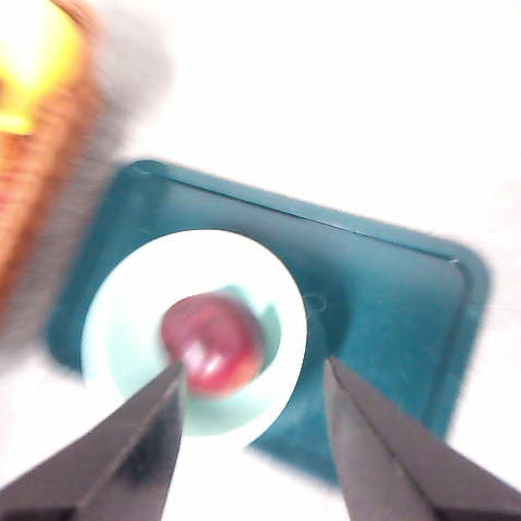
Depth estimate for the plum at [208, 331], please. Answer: 10.1in.
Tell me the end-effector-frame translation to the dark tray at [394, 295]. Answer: Move 3.4in right, 2.2in down and 6.6in forward.
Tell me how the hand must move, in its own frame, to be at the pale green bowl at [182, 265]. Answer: Move 1.7in left, 1.6in down and 6.8in forward.
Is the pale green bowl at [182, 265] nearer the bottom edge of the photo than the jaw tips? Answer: No.
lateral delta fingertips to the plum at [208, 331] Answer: 0.9in left.
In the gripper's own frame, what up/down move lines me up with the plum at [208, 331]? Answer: It's 2.2in down in the gripper's frame.
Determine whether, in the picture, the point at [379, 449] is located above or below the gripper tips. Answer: In the picture, the point at [379, 449] is below the gripper tips.
